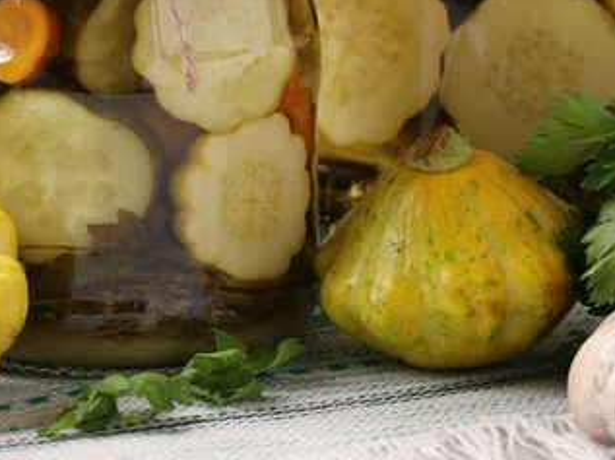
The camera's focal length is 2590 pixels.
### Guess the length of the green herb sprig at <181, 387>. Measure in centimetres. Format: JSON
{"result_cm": 6.2}

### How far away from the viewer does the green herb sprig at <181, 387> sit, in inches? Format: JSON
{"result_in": 22.8}

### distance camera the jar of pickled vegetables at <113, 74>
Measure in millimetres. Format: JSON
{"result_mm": 577}

